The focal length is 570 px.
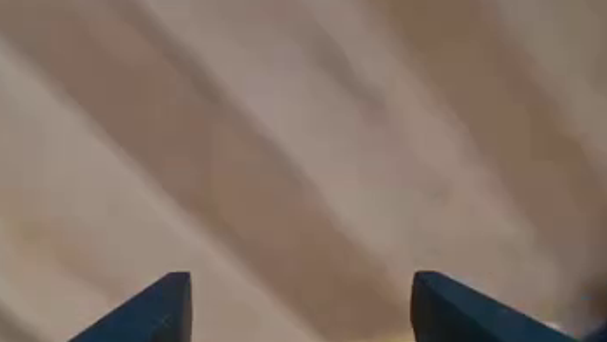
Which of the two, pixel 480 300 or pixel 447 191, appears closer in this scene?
pixel 480 300

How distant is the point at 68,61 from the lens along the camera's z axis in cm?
18.7

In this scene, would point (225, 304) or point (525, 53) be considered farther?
point (225, 304)

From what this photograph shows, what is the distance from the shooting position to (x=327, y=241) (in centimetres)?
22.5

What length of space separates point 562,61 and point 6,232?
0.213 m

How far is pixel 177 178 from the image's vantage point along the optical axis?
0.208 meters

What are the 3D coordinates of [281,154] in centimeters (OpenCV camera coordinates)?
(-0.8, -0.6, 20.8)

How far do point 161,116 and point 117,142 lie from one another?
0.063ft

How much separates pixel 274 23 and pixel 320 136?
1.70 inches

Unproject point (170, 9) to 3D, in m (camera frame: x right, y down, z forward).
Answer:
(-0.044, -0.053, 0.184)

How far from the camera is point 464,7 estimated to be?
0.635 feet

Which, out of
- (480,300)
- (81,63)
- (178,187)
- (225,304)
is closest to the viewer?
(480,300)

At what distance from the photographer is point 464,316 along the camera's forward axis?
8.6 cm

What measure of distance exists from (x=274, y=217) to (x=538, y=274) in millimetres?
112

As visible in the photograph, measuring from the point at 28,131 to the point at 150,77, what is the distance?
0.161 feet

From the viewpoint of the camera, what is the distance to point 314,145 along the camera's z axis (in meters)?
0.208

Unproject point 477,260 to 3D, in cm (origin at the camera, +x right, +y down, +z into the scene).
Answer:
(7.0, 3.7, 23.5)

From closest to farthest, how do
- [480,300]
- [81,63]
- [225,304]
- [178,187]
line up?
[480,300] → [81,63] → [178,187] → [225,304]

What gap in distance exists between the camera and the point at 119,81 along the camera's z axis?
0.192 meters

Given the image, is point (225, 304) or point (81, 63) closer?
point (81, 63)

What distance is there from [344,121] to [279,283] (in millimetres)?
73

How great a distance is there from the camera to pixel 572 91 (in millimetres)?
209

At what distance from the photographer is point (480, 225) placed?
228 mm
